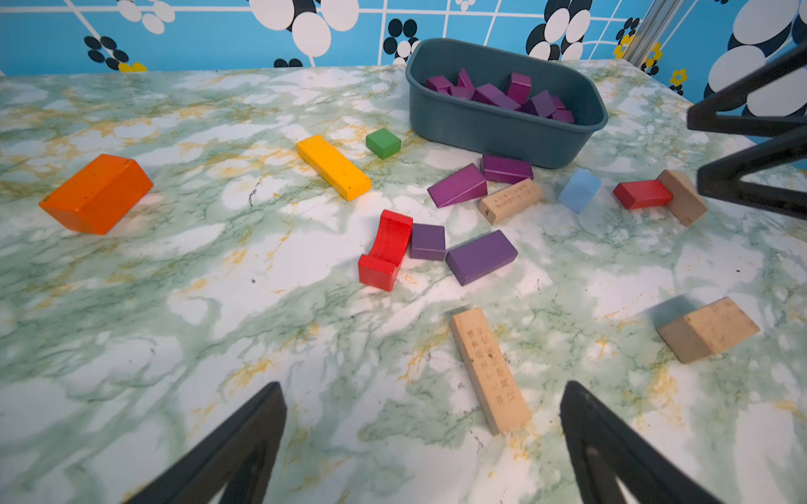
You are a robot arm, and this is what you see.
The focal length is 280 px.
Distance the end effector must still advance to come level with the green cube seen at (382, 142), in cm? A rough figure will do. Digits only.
28
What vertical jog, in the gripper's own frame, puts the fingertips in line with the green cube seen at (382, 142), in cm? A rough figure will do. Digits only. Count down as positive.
-3
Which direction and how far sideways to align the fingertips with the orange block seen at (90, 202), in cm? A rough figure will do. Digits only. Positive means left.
25
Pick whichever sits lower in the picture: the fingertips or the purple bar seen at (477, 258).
the fingertips
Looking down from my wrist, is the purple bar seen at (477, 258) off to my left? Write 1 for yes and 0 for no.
0
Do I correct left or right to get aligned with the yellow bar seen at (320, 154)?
left
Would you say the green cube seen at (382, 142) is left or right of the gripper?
left
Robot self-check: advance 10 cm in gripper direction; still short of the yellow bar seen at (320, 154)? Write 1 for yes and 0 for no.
1
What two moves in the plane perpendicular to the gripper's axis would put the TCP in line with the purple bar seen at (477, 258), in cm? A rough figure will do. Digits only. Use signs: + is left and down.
-5, 4
